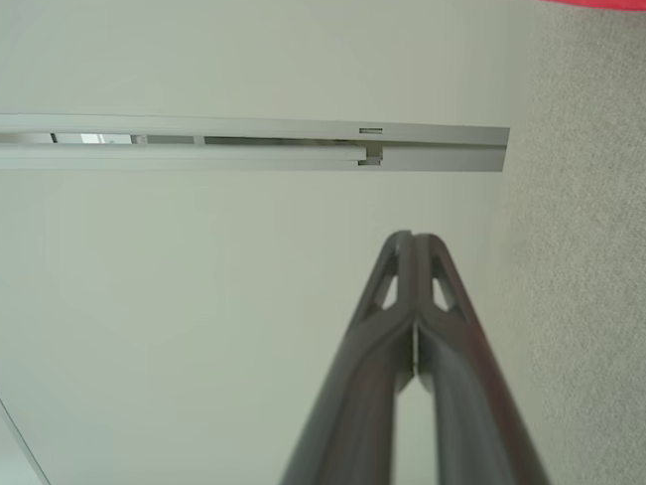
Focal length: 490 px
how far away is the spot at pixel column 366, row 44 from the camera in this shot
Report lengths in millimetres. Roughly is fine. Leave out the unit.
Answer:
506
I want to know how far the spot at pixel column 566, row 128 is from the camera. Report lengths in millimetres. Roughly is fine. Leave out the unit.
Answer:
265
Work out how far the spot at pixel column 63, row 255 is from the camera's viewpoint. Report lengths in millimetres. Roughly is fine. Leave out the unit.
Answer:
637
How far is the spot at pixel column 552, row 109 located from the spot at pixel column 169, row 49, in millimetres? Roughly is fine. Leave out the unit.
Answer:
378
